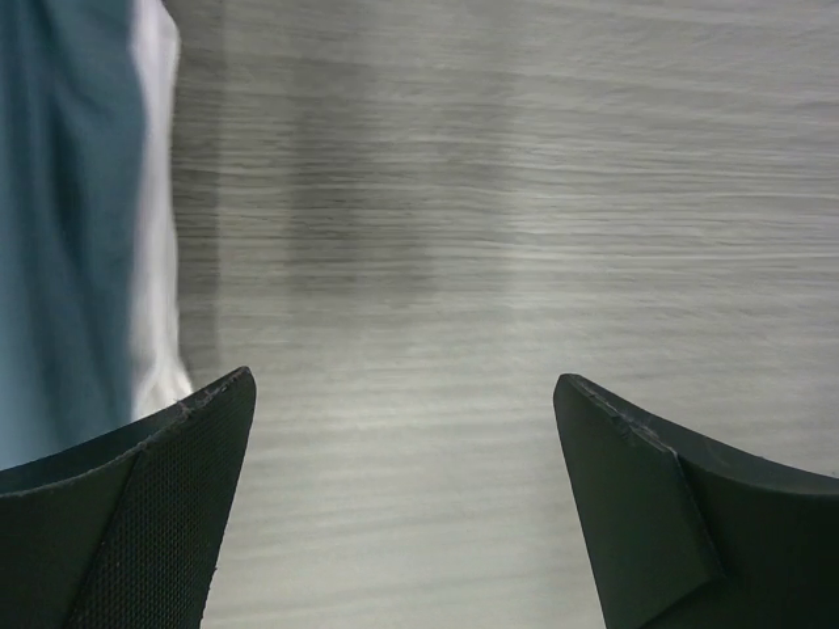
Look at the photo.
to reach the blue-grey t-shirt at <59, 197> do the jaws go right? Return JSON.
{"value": false}
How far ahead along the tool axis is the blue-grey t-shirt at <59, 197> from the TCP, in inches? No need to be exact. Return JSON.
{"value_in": 2}
